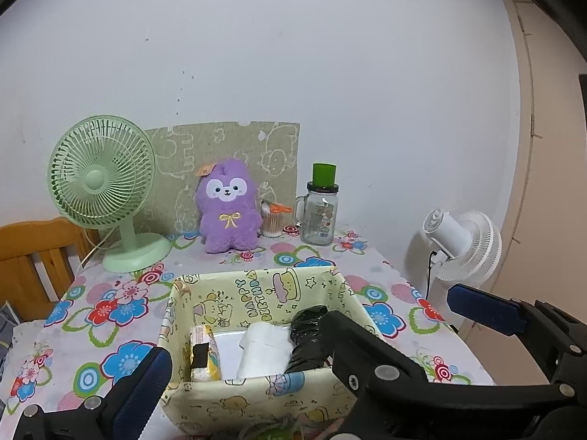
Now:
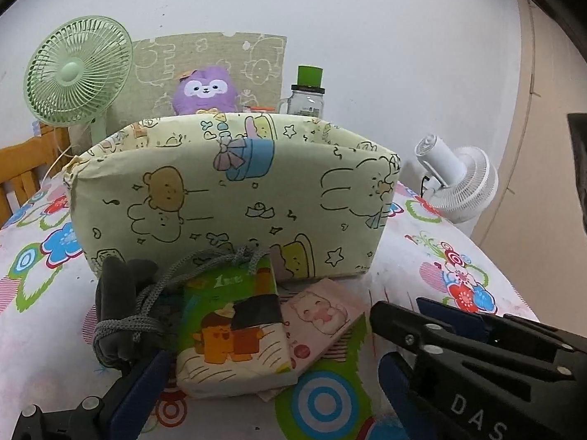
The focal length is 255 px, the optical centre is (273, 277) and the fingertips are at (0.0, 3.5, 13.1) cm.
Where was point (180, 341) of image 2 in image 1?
out of view
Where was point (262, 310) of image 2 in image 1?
out of view
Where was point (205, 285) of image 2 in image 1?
out of view
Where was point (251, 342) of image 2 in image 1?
out of view
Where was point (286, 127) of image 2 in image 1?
[307, 280]
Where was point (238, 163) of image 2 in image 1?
[282, 389]
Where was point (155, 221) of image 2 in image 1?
[226, 412]
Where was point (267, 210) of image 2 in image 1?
[298, 402]
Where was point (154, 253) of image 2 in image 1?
[224, 424]
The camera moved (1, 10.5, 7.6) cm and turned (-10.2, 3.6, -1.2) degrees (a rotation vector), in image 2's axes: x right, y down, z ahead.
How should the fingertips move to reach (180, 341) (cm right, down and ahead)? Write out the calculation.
In image 1: out of view, so can't triangulate
Estimated depth: about 11.3 cm
Right of the camera: about -4.4 cm
Down from the camera: about 3.0 cm
From the fingertips = (right, down, depth) - fingertips = (-4.4, 3.0, 11.3) - (0.0, 3.5, 13.1) = (-4.4, -0.5, -1.8) cm
Would closing now pinch that exact spot? maybe
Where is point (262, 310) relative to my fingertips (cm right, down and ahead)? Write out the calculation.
In image 1: out of view, so can't triangulate
Estimated depth: about 12.3 cm
Right of the camera = (x - centre x) * depth / focal length = (262 - 273) * 12.3 / 255 = -0.5 cm
Down from the camera = (y - centre y) * depth / focal length = (310 - 277) * 12.3 / 255 = 1.6 cm
From the fingertips = (right, down, depth) - fingertips = (-0.5, 1.6, 12.3) - (0.0, 3.5, 13.1) = (-0.5, -1.9, -0.8) cm
Would closing now pinch that exact spot? no
